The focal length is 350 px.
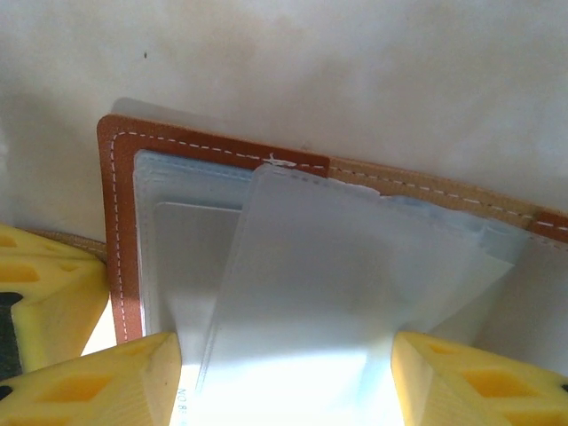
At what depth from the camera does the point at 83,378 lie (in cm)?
7.0

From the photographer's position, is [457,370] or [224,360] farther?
[224,360]

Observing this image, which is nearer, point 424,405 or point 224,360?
point 424,405

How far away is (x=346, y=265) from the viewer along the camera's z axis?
0.272ft

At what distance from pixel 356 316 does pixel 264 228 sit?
3.2cm

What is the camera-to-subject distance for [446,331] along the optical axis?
0.284 ft

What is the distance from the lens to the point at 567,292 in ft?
0.256

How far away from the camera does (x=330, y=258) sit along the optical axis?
0.083 m

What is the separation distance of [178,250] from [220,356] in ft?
0.111

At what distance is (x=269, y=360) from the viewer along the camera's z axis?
0.097 meters

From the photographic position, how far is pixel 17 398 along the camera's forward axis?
0.199ft

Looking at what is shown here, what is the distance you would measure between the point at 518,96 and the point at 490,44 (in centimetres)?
1.2

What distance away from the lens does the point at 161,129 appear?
84mm

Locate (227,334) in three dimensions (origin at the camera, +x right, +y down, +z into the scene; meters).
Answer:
(-0.016, 0.032, 0.096)

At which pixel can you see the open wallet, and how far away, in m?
(204,149), 0.082 m

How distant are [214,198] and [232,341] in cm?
4.1

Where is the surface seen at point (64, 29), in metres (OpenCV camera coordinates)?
(-0.052, -0.045, 0.082)
